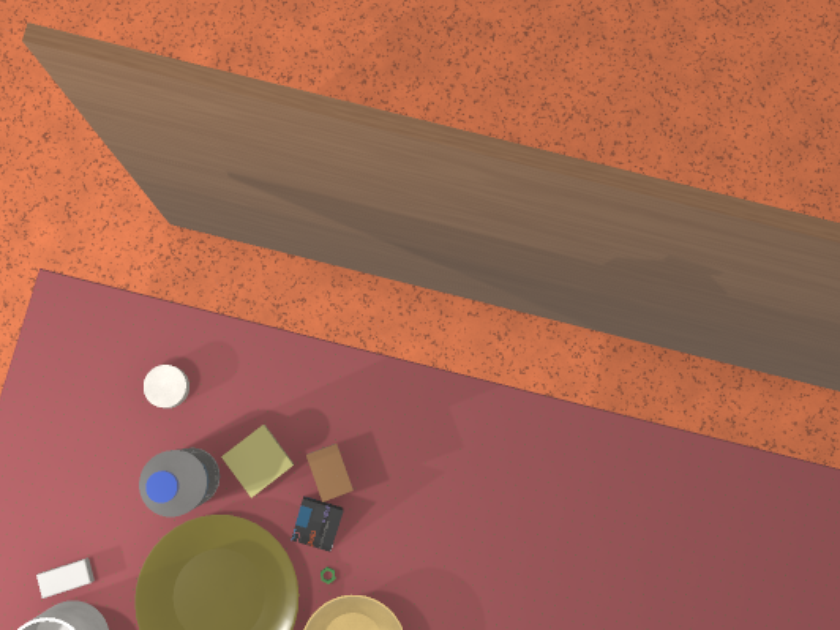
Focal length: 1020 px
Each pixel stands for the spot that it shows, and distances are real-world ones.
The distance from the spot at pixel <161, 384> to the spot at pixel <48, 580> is 24.9cm.
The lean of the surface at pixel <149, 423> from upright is 90 degrees.
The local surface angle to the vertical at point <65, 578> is 90 degrees.
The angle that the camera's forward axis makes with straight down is 8 degrees.
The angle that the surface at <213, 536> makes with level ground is 27 degrees.
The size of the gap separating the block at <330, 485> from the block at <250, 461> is 1.8cm.
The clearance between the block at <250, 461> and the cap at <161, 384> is 8.0cm.
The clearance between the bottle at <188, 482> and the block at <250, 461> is 1.1cm.
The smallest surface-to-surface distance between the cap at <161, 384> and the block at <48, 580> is 18.6cm.
